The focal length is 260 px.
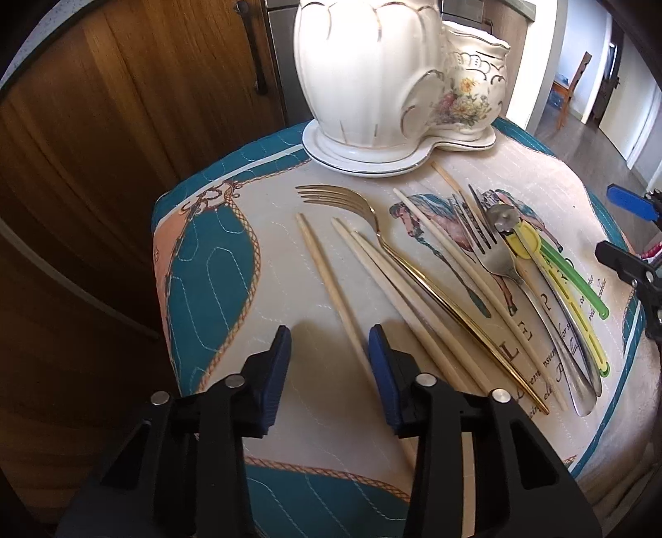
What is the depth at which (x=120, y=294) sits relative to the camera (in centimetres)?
37.1

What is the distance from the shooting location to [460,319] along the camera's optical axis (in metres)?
0.13

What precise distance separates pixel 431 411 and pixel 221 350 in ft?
0.36

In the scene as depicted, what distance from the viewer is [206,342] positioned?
0.13 m

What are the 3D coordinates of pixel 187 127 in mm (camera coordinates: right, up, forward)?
(-189, 195, 266)

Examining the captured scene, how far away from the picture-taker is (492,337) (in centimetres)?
12.0

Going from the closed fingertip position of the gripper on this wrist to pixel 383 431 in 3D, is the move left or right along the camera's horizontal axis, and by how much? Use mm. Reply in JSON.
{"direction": "right", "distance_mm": 27}

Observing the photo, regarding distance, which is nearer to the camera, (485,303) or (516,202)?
(485,303)

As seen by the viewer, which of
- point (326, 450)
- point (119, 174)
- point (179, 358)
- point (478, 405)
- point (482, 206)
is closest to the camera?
point (478, 405)

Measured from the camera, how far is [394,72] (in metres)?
0.10

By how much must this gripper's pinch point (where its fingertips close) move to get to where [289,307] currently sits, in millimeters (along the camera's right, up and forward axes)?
(-21, 15, 7)

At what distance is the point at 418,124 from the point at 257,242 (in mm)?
128

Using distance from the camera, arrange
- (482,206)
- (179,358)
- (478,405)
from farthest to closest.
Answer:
(482,206) > (179,358) > (478,405)

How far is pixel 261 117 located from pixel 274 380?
370 millimetres

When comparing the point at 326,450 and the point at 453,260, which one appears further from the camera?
the point at 453,260

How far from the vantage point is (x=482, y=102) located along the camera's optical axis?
0.13m

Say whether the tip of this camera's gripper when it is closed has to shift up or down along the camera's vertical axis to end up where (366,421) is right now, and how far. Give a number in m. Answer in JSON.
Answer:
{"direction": "down", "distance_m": 0.037}

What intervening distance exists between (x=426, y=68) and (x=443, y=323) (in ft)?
0.46

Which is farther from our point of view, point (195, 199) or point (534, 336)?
point (195, 199)

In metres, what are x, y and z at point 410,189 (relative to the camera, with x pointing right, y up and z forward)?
(0.061, 0.060, 0.174)

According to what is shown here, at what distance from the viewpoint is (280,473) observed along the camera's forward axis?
0.09 meters

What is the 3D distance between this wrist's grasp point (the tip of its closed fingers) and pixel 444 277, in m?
0.08

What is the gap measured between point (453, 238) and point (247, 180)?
158 mm

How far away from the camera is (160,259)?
163 mm

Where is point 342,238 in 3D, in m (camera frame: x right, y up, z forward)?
(0.009, 0.021, 0.158)

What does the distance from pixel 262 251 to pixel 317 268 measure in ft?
0.12

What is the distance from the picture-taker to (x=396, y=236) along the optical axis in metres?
0.16
